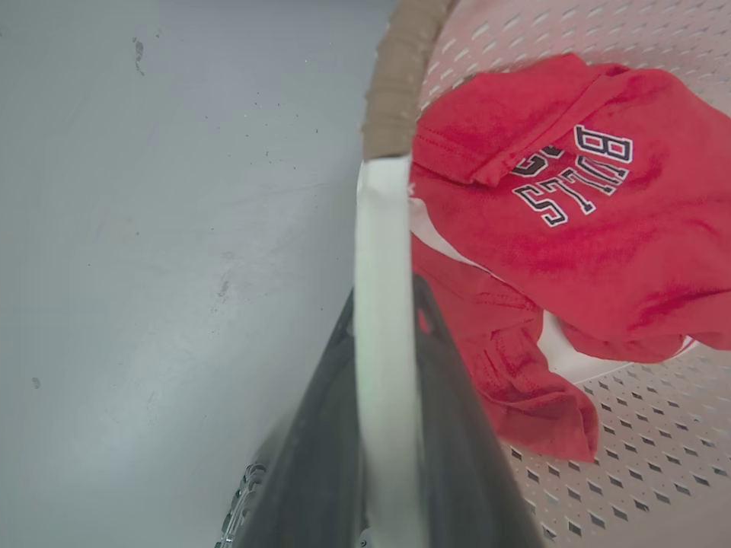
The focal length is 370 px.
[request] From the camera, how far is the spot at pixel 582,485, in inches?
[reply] 7.4 inches
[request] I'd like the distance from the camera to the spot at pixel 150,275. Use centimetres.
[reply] 26.7 centimetres
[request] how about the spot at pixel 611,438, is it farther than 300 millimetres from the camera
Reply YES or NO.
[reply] NO
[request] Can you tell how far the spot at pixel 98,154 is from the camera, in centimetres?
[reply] 25.9 centimetres
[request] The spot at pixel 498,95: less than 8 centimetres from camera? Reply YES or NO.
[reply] NO
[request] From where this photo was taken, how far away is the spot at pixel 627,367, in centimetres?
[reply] 25.6 centimetres
